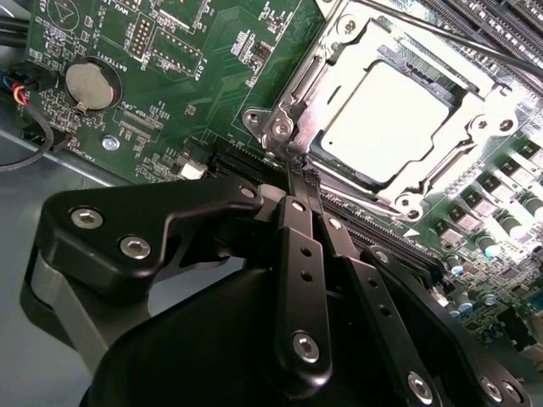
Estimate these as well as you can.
**Question:** How far from the camera would you say the flat square cpu near (x=391, y=122) is? Round it. Spell it out.
**Answer:** fourteen centimetres

**Question:** What's the distance from my viewpoint to the glossy green motherboard near (x=183, y=75)? Round it. Spell it out.
**Answer:** fourteen centimetres

**Question:** How far back from the lens is the point at (x=382, y=225)? Round it. Spell it out.
**Answer:** eighteen centimetres

**Question:** What is the depth value of the point at (x=195, y=220)? Round it. Spell it out.
**Answer:** nine centimetres

**Question:** For this image, determine the depth of the point at (x=101, y=210). Round it. Spell it out.
**Answer:** eight centimetres

**Question:** For the log: distance between the glossy green motherboard near (x=183, y=75) and the point at (x=382, y=225)? Round it. Spell it out.
**Answer:** twelve centimetres

**Question:** Quick check: how far is the point at (x=452, y=210) from the flat square cpu near (x=391, y=122)? Round it. Spell it out.
**Answer:** six centimetres

